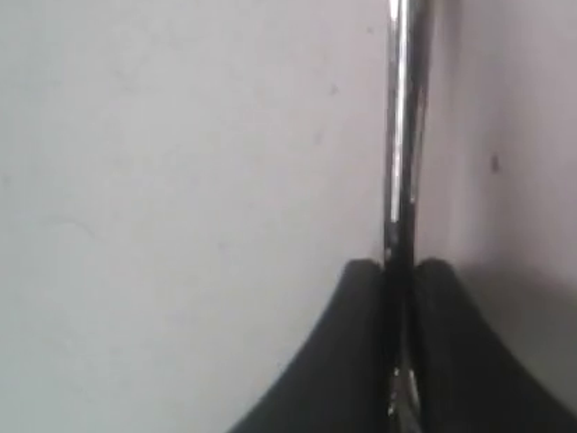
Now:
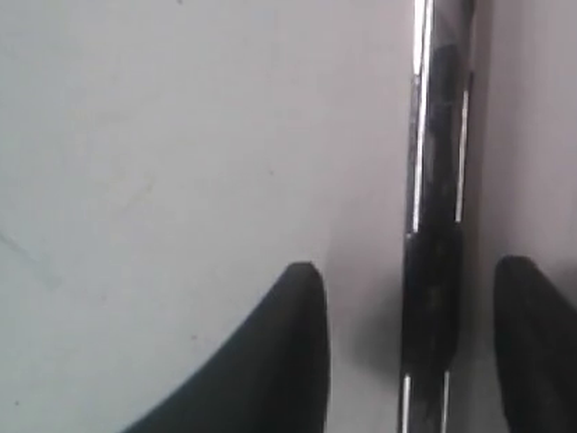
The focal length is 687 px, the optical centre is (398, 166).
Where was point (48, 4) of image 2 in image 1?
out of view
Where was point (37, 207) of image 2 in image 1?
out of view
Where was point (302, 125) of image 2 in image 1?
out of view
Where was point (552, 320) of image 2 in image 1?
on the gripper
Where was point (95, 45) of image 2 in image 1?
out of view
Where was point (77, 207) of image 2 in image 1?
out of view
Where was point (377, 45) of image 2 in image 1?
out of view
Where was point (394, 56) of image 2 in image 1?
out of view
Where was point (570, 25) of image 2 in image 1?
out of view
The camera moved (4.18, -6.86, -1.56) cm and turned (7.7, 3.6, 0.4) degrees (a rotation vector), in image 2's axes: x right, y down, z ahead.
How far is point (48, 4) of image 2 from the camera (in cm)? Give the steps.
In image 1: out of view, so can't triangulate
Depth by eye ~ 13.6 cm
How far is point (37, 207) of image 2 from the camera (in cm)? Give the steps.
In image 1: out of view, so can't triangulate
Depth by eye ~ 13.7 cm
